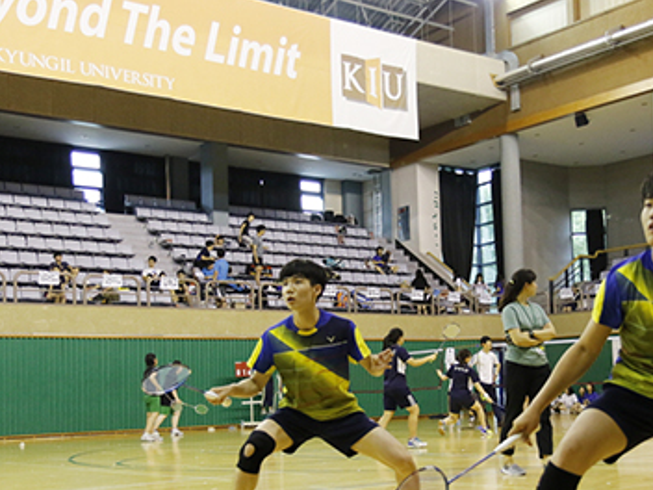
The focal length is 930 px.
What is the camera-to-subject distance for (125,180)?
3112cm

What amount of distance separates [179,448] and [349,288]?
11198mm

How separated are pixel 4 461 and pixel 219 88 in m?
11.4

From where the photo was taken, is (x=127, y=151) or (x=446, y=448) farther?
(x=127, y=151)

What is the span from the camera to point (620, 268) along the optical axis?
3606 millimetres

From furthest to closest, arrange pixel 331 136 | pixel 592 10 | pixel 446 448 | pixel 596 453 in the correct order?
pixel 331 136 → pixel 592 10 → pixel 446 448 → pixel 596 453

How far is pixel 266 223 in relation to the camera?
30.1 metres

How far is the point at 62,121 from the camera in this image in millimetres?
26950

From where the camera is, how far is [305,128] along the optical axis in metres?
31.5

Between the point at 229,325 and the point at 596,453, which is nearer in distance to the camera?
the point at 596,453

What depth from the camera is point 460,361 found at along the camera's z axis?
1552cm

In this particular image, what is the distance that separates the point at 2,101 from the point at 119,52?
19.4 feet

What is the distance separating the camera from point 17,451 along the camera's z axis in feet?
53.9

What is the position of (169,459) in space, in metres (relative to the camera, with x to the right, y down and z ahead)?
(-2.15, 2.95, 12.87)

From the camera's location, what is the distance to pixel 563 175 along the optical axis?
35270 millimetres

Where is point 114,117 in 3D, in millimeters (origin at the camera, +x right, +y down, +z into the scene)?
(-6110, -3663, 27514)

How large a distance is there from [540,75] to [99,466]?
2023 cm

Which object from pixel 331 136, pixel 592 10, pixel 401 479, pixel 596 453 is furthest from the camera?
pixel 331 136

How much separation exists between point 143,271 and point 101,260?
118 cm

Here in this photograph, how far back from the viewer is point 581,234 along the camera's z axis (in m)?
35.4

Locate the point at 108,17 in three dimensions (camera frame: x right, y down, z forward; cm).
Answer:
(-483, -506, 2130)

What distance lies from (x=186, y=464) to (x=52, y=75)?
11808 mm

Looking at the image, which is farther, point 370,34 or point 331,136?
point 331,136
